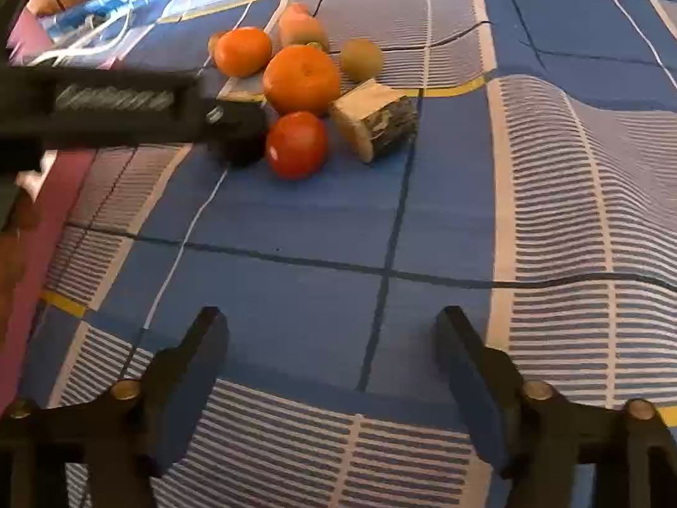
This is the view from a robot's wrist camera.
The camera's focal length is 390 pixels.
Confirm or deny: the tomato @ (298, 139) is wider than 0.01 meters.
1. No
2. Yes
2.
